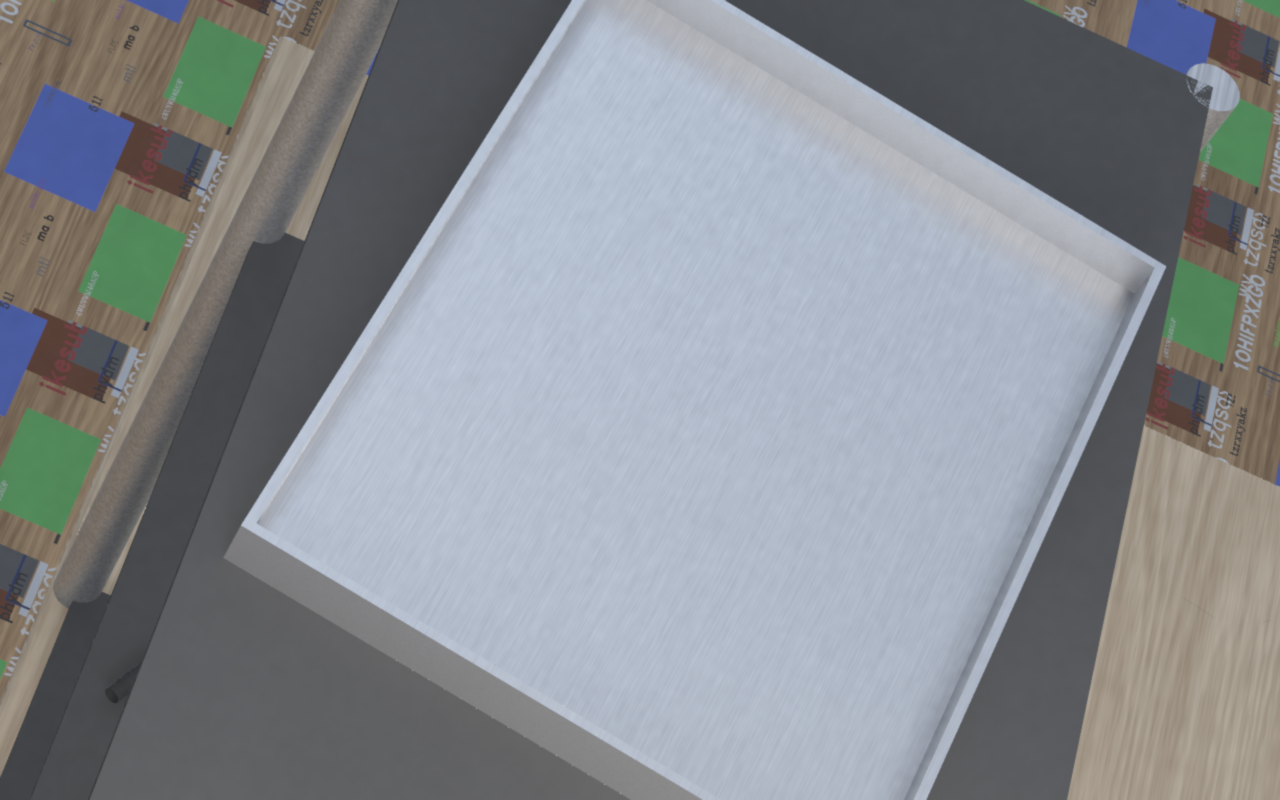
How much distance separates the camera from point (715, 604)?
133.5 centimetres

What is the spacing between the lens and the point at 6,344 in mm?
3007

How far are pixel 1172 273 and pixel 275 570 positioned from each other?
381 millimetres

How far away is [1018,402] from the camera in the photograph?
1429mm

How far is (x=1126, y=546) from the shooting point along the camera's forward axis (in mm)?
2209

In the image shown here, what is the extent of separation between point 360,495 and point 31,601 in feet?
5.333

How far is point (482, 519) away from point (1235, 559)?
98.2cm

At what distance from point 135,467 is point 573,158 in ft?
1.635

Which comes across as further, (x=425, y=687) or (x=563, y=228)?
(x=563, y=228)

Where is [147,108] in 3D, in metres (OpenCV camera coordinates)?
(-0.369, -0.218, 3.172)

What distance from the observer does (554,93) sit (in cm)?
143.0

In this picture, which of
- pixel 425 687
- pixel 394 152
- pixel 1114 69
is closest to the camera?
pixel 425 687

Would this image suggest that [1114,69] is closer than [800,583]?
No

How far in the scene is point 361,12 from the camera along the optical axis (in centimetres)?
161.2

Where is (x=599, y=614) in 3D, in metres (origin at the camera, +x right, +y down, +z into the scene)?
(-0.013, 0.067, 1.317)

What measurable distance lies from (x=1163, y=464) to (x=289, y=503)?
1.028 metres

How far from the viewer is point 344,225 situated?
137.0cm

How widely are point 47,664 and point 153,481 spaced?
0.369ft

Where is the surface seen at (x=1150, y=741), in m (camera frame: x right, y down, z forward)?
(0.258, 0.173, 2.143)

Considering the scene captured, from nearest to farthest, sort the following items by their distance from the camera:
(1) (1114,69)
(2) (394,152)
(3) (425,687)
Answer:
(3) (425,687)
(2) (394,152)
(1) (1114,69)

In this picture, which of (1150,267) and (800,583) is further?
(1150,267)

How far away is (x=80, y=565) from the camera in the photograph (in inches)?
75.86

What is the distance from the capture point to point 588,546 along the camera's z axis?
133.0 centimetres
